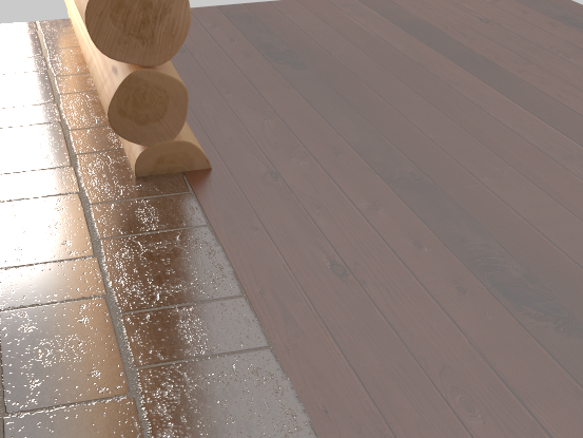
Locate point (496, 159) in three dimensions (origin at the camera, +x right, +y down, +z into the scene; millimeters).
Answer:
(861, -249, 4062)

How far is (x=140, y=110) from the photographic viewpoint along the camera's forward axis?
12.3ft

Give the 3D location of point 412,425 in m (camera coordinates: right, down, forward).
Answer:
(0.32, 0.55, 2.50)

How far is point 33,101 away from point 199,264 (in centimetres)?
190

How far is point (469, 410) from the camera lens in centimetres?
256

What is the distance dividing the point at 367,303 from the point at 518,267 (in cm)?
58

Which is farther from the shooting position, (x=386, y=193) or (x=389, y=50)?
(x=389, y=50)

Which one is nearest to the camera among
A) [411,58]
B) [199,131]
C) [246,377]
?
[246,377]

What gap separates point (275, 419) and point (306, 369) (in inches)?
9.5

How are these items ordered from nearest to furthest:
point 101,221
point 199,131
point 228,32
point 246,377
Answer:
point 246,377 → point 101,221 → point 199,131 → point 228,32

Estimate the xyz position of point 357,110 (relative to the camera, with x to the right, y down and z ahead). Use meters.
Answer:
(0.32, -0.52, 4.58)

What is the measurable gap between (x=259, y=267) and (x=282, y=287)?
0.15 m

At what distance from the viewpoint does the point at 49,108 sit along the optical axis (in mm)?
4585

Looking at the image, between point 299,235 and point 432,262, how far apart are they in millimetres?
487

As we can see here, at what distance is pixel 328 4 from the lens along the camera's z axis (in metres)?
6.36

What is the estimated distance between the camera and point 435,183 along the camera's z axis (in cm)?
385

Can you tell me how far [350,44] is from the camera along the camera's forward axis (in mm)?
5542

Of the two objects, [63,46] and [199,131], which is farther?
[63,46]

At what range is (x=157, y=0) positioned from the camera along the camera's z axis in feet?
11.7

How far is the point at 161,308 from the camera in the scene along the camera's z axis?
2973mm

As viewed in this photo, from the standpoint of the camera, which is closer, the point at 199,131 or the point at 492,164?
the point at 492,164

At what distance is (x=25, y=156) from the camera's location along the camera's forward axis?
13.3 ft

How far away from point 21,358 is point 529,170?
89.1 inches
